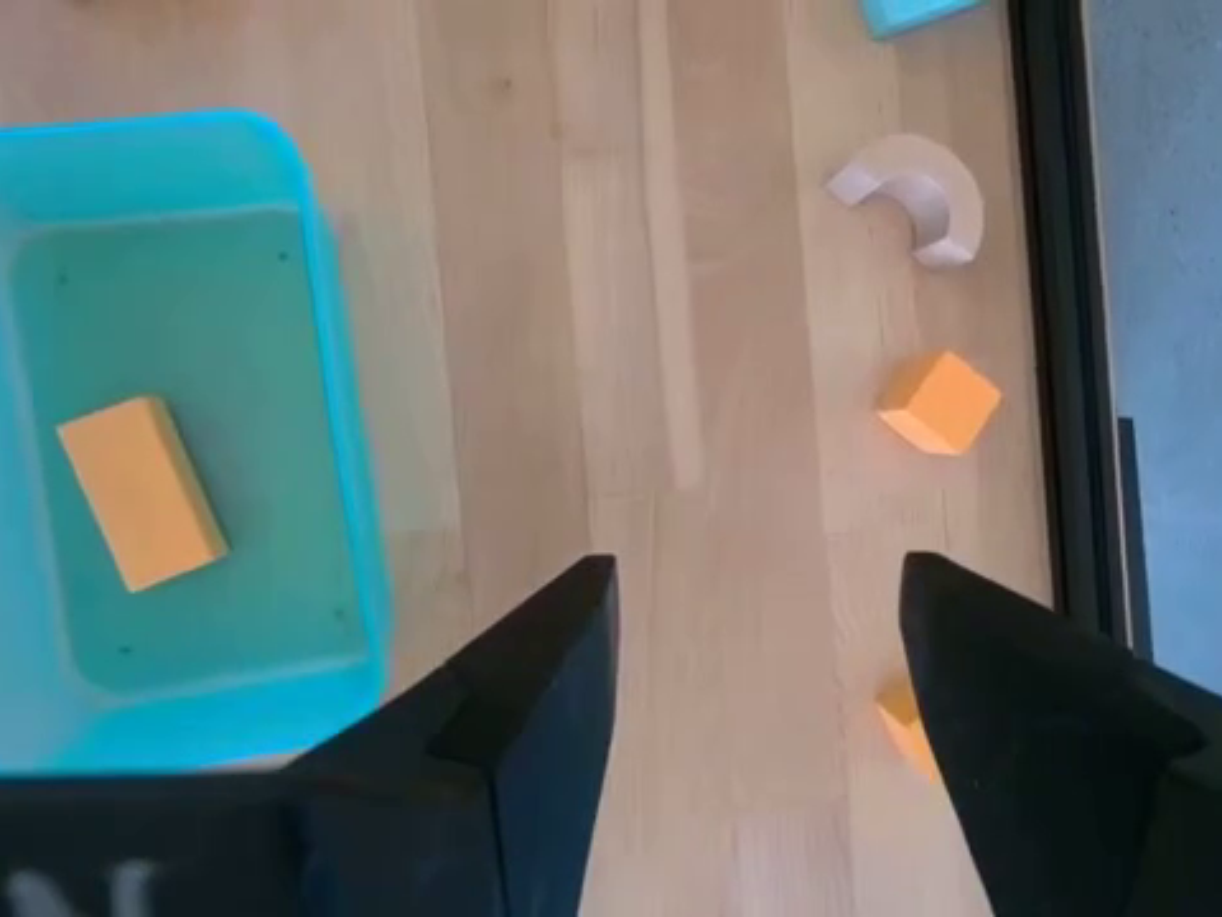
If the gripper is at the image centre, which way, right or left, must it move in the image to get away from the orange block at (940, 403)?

left

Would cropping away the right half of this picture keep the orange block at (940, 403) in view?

no

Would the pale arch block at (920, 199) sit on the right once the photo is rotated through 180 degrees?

no

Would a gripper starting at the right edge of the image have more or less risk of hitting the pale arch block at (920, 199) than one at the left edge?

more

